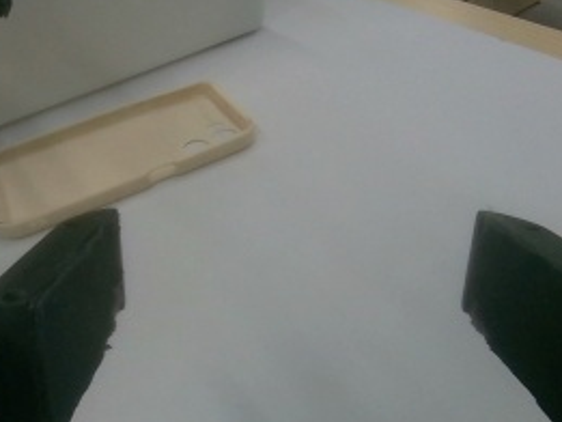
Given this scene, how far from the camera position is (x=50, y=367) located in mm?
65

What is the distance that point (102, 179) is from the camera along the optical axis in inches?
11.08

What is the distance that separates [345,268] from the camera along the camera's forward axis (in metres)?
0.23

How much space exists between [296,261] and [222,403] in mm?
78

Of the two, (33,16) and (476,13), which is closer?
(33,16)

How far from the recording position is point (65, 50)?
1.053 ft

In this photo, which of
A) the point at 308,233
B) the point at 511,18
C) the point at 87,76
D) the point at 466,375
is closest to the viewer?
the point at 466,375

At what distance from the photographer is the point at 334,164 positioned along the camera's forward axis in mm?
289

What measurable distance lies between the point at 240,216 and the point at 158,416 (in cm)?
11.3

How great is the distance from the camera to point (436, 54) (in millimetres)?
382

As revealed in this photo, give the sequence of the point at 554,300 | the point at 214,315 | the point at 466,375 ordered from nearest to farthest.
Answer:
the point at 554,300 → the point at 466,375 → the point at 214,315

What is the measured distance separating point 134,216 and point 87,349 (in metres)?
0.19

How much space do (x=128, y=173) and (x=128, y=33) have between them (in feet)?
0.41

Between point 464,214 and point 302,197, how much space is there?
8.7 centimetres

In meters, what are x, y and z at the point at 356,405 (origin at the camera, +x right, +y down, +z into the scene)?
(0.029, 0.076, 0.185)

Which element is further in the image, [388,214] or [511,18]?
[511,18]

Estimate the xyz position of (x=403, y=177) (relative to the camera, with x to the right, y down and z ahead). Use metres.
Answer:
(0.071, -0.020, 0.279)

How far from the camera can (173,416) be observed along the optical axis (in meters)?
0.18

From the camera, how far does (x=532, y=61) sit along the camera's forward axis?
369mm

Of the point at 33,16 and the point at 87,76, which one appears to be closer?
the point at 33,16

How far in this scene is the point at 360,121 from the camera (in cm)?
32.0

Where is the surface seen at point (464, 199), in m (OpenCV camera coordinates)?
(0.100, -0.007, 0.265)
